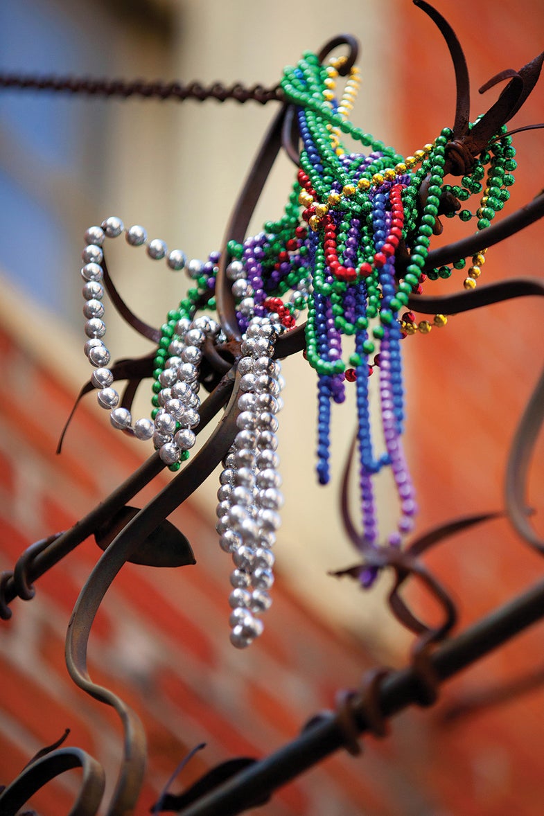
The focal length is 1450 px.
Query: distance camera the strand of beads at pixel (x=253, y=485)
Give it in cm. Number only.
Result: 82
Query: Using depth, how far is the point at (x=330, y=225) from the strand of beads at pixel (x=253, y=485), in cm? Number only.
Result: 16
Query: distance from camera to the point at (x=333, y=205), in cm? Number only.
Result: 85
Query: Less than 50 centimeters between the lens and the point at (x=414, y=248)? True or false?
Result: False.
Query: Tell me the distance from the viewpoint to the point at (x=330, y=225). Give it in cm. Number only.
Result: 85
